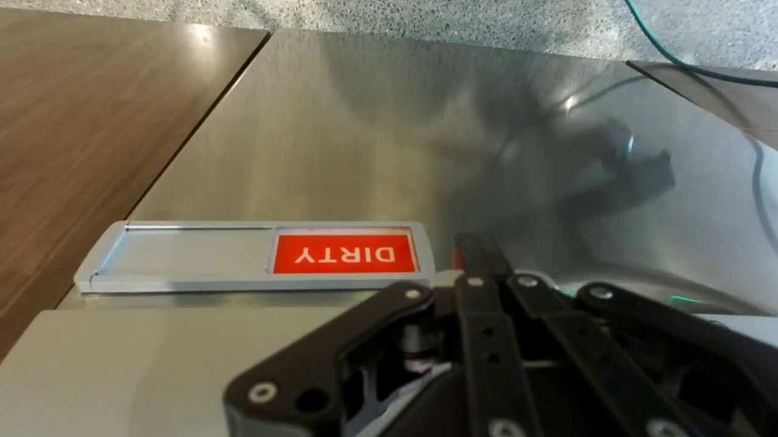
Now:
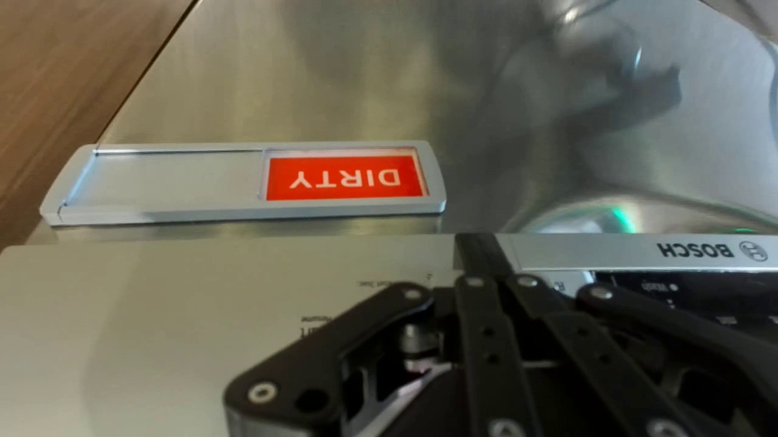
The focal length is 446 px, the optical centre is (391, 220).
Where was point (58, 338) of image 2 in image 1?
[79, 395]
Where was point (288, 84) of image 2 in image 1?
[299, 168]
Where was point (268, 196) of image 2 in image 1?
[275, 270]
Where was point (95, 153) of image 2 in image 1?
[125, 228]
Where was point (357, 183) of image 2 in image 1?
[356, 259]
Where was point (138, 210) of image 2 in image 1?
[159, 280]
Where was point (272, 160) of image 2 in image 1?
[281, 237]
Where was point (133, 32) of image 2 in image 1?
[166, 121]
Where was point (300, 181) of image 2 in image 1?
[304, 256]
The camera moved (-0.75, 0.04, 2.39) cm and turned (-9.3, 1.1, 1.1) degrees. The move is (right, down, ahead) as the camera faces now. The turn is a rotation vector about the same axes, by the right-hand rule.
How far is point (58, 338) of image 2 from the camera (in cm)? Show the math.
Same point in image 1: (79, 395)
Lens distortion: small
With the camera's turn undone = (79, 395) rotated by (9.3, -1.1, -1.1) degrees = (85, 323)
Disparity in x = 85 − 58 = 27 px
Pixels from centre = 85 − 391 = -306 px
Depth = (focal length × move right − pixels from centre × move ahead) / disparity = (446 × (-0.75) − (-306) × 2.39) / 27 = (-334.5 − (-731.34)) / 27 = 396.84 / 27 = 14.7 cm
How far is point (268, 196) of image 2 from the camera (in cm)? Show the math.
Same point in image 1: (275, 270)
Lens distortion: small
With the camera's turn undone = (275, 270) rotated by (9.3, -1.1, -1.1) degrees = (267, 200)
Disparity in y = 200 − 196 = 4 px, too small to triangulate
Estimated depth ≈ 20.8 cm
